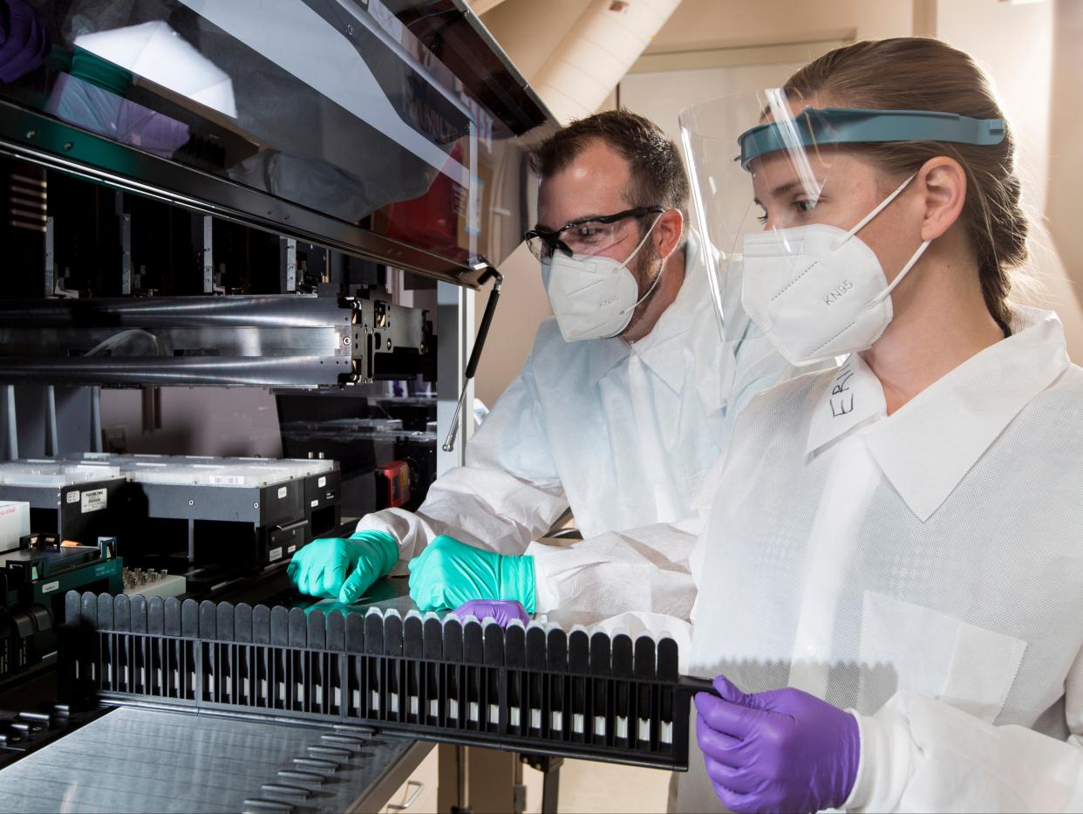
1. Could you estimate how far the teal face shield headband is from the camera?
68.2 cm
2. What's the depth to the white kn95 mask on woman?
72.5 cm
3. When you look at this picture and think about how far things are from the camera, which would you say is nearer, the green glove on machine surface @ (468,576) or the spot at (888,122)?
The spot at (888,122)
